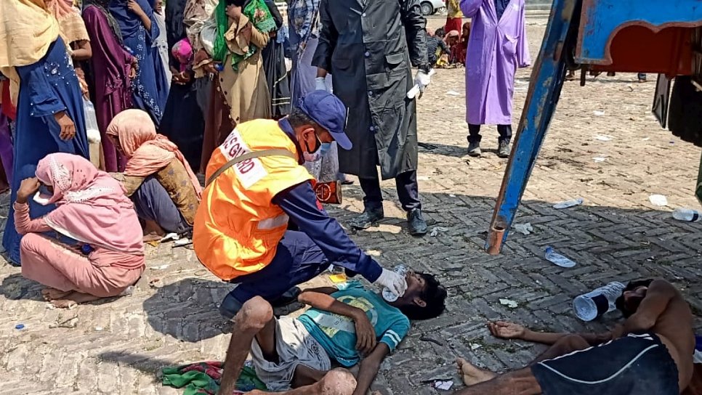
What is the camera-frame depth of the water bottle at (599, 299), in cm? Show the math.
Edge pixels: (572, 308), (625, 286)
Actual span across the line of sight ≈ 31.1 cm
Span in pixels = √((625 − 572)² + (308 − 286)²) = 57 px
Focal length ≈ 610 px
Distance from the camera = focal length × actual span ÷ span in pixels = 610 × 31.1 ÷ 57 = 332.8 cm
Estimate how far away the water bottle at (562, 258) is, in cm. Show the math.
Edge pixels: (545, 248), (573, 266)
Actual span across the line of sight ≈ 22.5 cm
Span in pixels = √((573 − 545)² + (266 − 248)²) = 33 px
Distance from the camera = focal length × actual span ÷ span in pixels = 610 × 22.5 ÷ 33 = 415.9 cm
